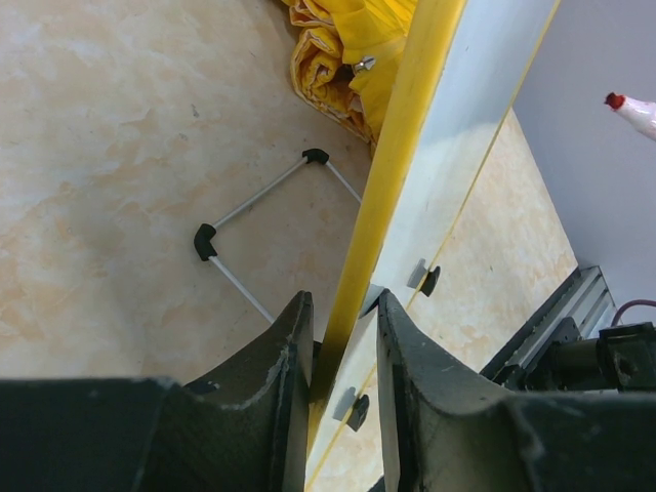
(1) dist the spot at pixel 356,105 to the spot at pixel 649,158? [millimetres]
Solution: 554mm.
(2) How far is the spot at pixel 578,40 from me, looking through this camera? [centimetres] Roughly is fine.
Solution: 71cm.
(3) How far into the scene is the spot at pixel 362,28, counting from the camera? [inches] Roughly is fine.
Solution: 14in.
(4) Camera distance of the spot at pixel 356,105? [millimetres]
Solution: 417mm.
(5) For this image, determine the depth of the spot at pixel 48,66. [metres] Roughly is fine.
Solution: 0.27m.
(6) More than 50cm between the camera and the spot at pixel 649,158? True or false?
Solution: True.
